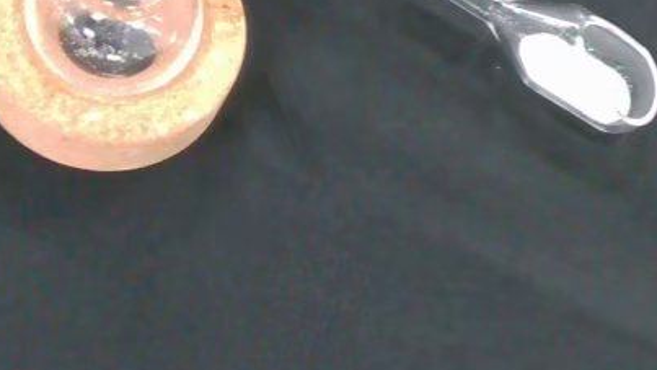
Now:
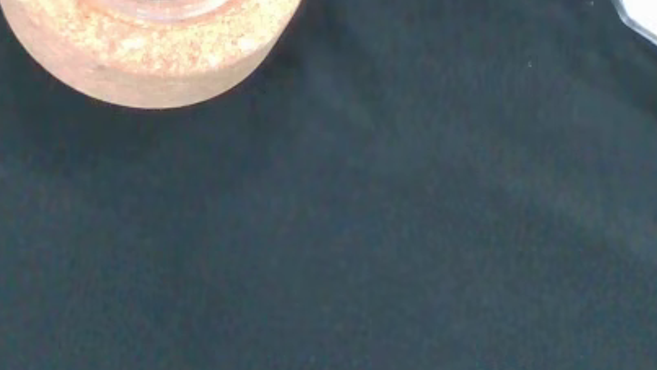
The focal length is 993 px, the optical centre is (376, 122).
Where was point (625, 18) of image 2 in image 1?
[526, 81]
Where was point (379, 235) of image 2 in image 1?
[311, 275]
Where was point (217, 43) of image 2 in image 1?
[165, 114]
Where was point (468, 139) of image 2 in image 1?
[389, 189]
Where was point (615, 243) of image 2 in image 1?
[521, 277]
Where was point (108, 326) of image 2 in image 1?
[74, 361]
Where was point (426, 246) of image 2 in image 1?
[353, 284]
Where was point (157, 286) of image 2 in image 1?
[116, 325]
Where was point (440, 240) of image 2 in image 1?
[366, 278]
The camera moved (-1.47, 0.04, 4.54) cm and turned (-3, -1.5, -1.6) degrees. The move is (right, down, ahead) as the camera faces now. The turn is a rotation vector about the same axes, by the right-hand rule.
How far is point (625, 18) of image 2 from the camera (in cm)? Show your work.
In image 1: (526, 81)
Lens distortion: small
Corrected for the turn = (526, 81) rotated by (3, 1.5, 1.6) degrees = (555, 33)
Parallax in x = 555 - 625 = -70 px
Pixels from centre = 555 - 376 = 179 px
Depth = (focal length * move right - pixels from centre * move ahead) / parallax = (993 * (-1.47) - 179 * 4.54) / (-70) = (-1459.71 - 812.66) / (-70) = -2272.37 / (-70) = 32.5 cm
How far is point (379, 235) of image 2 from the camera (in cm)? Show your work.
In image 1: (311, 275)
Lens distortion: small
Corrected for the turn = (311, 275) rotated by (3, 1.5, 1.6) degrees = (334, 220)
Parallax in x = 334 - 379 = -45 px
Pixels from centre = 334 - 376 = -42 px
Depth = (focal length * move right - pixels from centre * move ahead) / parallax = (993 * (-1.47) - (-42) * 4.54) / (-45) = (-1459.71 - (-190.68)) / (-45) = -1269.03 / (-45) = 28.2 cm
